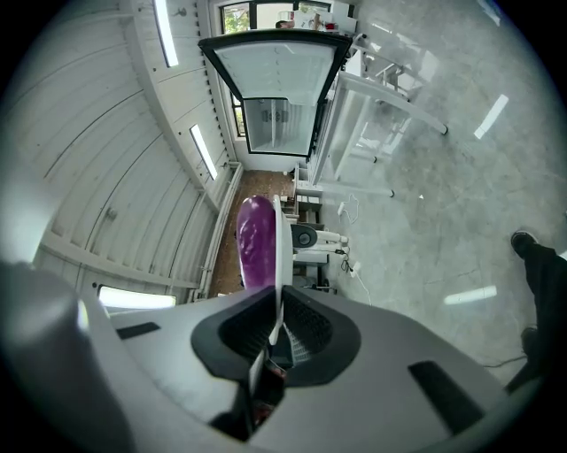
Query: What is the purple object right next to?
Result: The purple object is right next to a thin white piece that the gripper is holding.
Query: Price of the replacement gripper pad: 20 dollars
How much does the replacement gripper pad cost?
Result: 20 dollars
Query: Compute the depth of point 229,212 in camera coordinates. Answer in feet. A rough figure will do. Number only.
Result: 12
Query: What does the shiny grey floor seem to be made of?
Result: It seems to be made of polished concrete.
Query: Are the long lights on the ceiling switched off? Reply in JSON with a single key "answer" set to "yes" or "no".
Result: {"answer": "no"}
